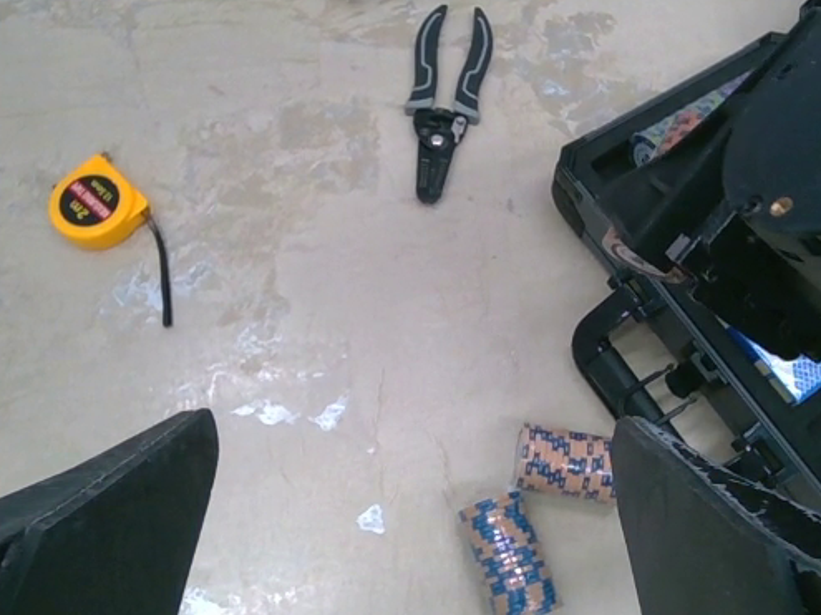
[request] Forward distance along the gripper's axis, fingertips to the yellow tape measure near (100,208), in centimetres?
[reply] About 29.1 centimetres.
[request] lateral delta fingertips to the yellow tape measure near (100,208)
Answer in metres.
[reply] Left by 0.228 metres.
